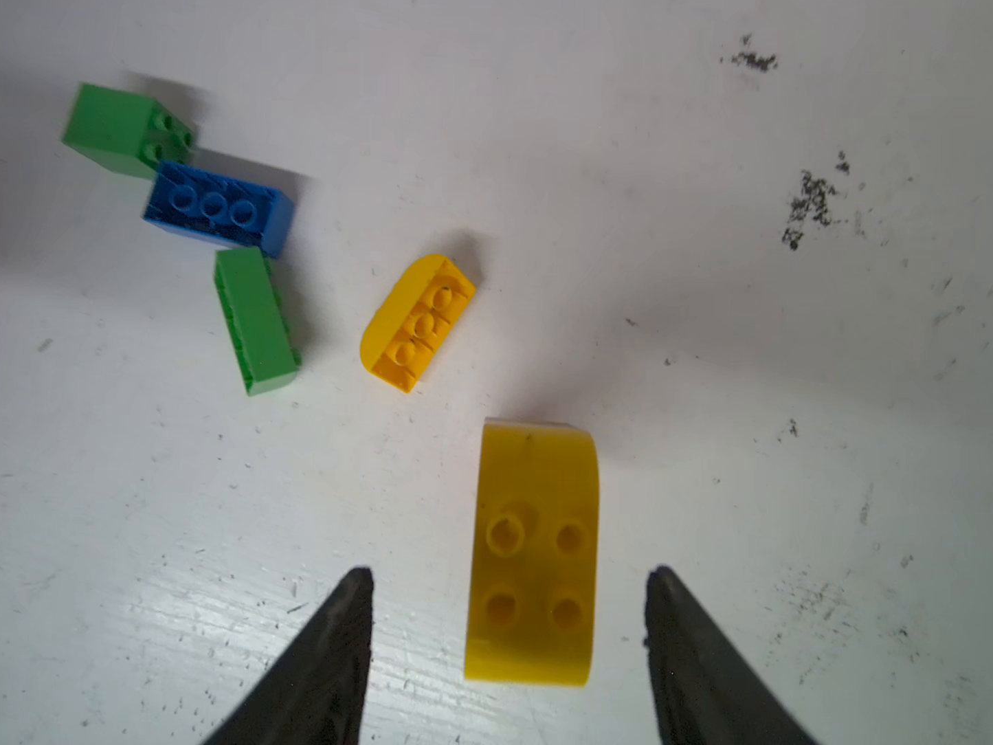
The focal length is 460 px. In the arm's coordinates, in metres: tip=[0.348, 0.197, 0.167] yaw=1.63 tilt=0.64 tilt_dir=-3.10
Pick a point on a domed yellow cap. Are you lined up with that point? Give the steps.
Domed yellow cap: pixel (532, 557)
Where the gripper would land, going straight down: (512, 567)
Gap right in the picture ≈ 0.004 m
Gap up in the picture ≈ 0.002 m
Picture right, in the arm's axes = (cos(yaw), sin(yaw)) = (cos(1.63), sin(1.63)) = (-0.059, 0.998)
Picture up, in the arm's axes = (-sin(yaw), cos(yaw)) = (-0.998, -0.059)
Move = gap right × picture right + gap up × picture up = 0.004 × (-0.059, 0.998) + 0.002 × (-0.998, -0.059) = (-0.002, 0.004) m
Goal = tip + move = (0.348, 0.197) + (-0.002, 0.004) = (0.346, 0.201) m
Distance to move = √((-0.002)² + 0.004²) = 0.004 m
Lined up (within 0.02 m)? 0.004 < 0.02, so yes
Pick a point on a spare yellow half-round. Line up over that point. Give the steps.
Spare yellow half-round: pixel (418, 324)
Where the gripper would land, going straight down: (512, 567)
Gap right in the picture ≈ -0.048 m
Gap up in the picture ≈ 0.076 m
Picture right, in the arm's axes = (cos(yaw), sin(yaw)) = (cos(1.63), sin(1.63)) = (-0.059, 0.998)
Picture up, in the arm's axes = (-sin(yaw), cos(yaw)) = (-0.998, -0.059)
Move = gap right × picture right + gap up × picture up = -0.048 × (-0.059, 0.998) + 0.076 × (-0.998, -0.059) = (-0.073, -0.052) m
Goal = tip + move = (0.348, 0.197) + (-0.073, -0.052) = (0.275, 0.145) m
Distance to move = √((-0.073)² + (-0.052)²) = 0.090 m
Lined up to begin with (within 0.02 m)? 0.090 ≥ 0.02, so no
